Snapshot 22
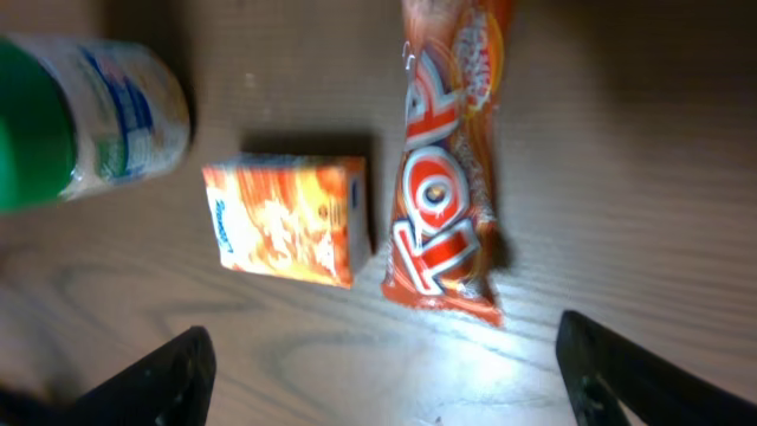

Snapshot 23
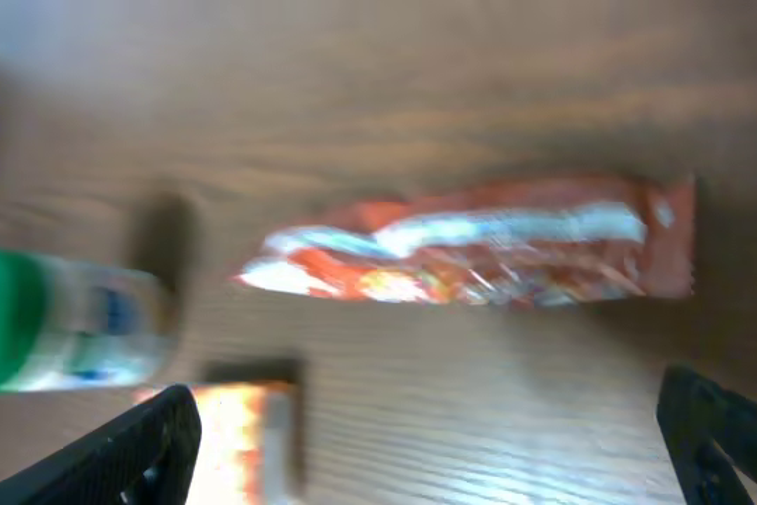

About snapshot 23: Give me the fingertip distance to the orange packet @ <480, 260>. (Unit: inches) Around 3.8 inches to the orange packet @ <480, 260>.
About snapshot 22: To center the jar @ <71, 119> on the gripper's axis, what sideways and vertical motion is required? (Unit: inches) 4.7 inches to the left and 1.7 inches up, roughly.
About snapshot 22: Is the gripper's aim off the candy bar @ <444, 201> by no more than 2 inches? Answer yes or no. Yes.
